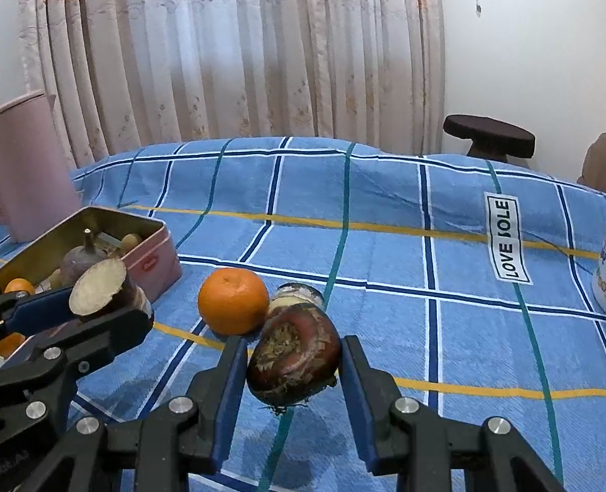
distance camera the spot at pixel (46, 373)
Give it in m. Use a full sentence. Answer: Along the camera's viewing axis, the spot at pixel (46, 373) is 0.071 m out.
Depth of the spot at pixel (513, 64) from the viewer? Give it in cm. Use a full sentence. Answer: The spot at pixel (513, 64) appears at a camera distance of 157.8 cm.
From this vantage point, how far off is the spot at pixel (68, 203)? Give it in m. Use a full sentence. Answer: In camera coordinates, the spot at pixel (68, 203) has a depth of 0.392 m.
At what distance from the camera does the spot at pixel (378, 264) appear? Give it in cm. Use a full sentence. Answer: The estimated depth of the spot at pixel (378, 264) from the camera is 25.1 cm.
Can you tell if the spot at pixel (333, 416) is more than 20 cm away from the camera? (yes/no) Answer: No
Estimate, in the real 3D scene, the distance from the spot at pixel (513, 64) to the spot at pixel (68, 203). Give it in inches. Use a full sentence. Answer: distance from the spot at pixel (513, 64) to the spot at pixel (68, 203) is roughly 98.7 in
